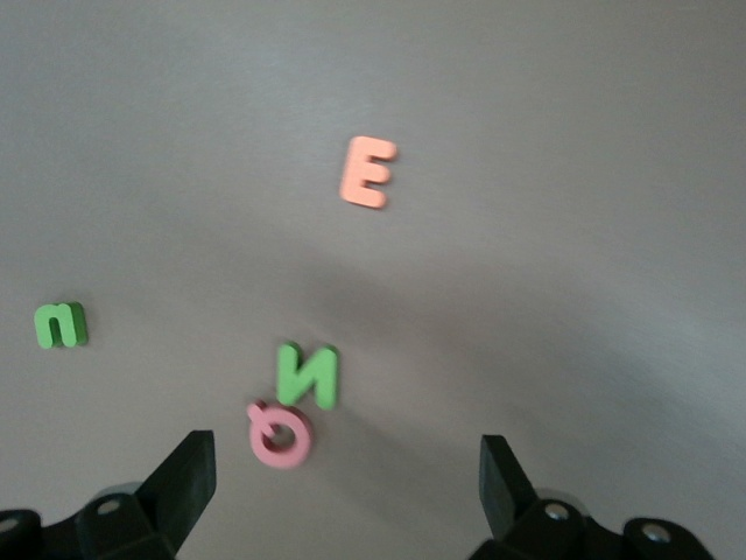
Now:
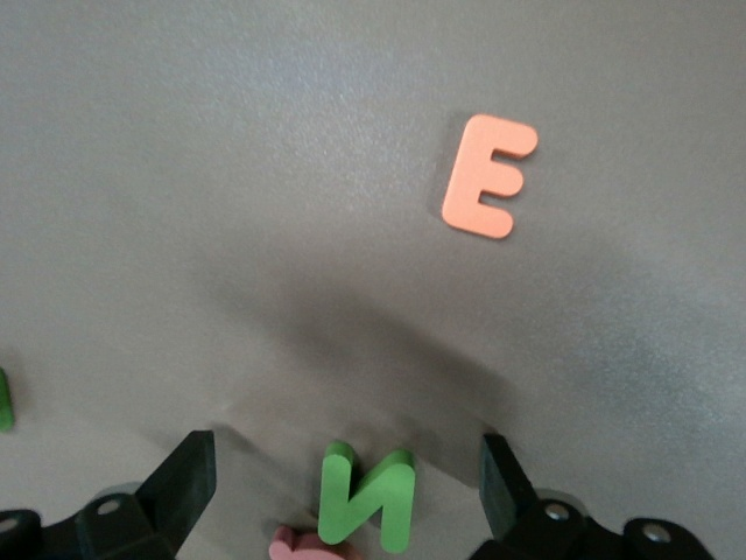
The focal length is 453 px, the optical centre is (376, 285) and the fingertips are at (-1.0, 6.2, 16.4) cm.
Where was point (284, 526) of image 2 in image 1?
[257, 398]
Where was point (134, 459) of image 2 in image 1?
[165, 358]
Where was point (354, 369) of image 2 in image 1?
[296, 293]
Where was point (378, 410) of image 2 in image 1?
[313, 319]
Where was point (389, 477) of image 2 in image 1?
[319, 359]
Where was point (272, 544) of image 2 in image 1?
[248, 406]
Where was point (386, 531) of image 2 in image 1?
[320, 395]
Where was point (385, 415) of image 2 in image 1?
[317, 323]
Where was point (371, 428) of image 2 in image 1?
[309, 331]
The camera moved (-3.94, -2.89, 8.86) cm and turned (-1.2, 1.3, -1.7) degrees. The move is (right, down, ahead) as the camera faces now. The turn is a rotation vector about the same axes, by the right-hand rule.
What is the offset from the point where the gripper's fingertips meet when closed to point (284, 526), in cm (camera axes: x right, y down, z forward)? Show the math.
Same point in image 1: (257, 398)
Lens distortion: small
Corrected for the turn = (257, 398) rotated by (1.2, -1.3, 1.7) degrees = (243, 385)
Shift in y = 385 − 526 = -141 px
Pixels from centre = 385 − 285 = 100 px
Depth = (focal length × move down − pixels from centre × move ahead) / shift = (453 × (-2.89) − 100 × 8.86) / (-141) = (-1309.17 − 886) / (-141) = -2195.17 / (-141) = 15.6 cm
Right of the camera = (x − centre x) × depth / focal length = (284 − 376) × 15.6 / 453 = -3.2 cm
Down from the camera = (y − centre y) × depth / focal length = (526 − 285) × 15.6 / 453 = 8.3 cm
Offset = (right, down, depth) − fingertips = (-3.2, 8.3, 15.6) − (-1.0, 6.2, 16.4) = (-2.2, 2.1, -0.8) cm
Between the fingers? no
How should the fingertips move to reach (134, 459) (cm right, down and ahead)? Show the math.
Same point in image 1: (165, 358)
Lens distortion: small
Corrected for the turn = (165, 358) rotated by (1.2, -1.3, 1.7) degrees = (151, 343)
Shift in y = 343 − 459 = -116 px
Pixels from centre = 343 − 285 = 58 px
Depth = (focal length × move down − pixels from centre × move ahead) / shift = (453 × (-2.89) − 58 × 8.86) / (-116) = (-1309.17 − 513.88) / (-116) = -1823.05 / (-116) = 15.7 cm
Right of the camera = (x − centre x) × depth / focal length = (134 − 376) × 15.7 / 453 = -8.4 cm
Down from the camera = (y − centre y) × depth / focal length = (459 − 285) × 15.7 / 453 = 6.0 cm
Offset = (right, down, depth) − fingertips = (-8.4, 6.0, 15.7) − (-1.0, 6.2, 16.4) = (-7.4, -0.2, -0.7) cm
Between the fingers? no
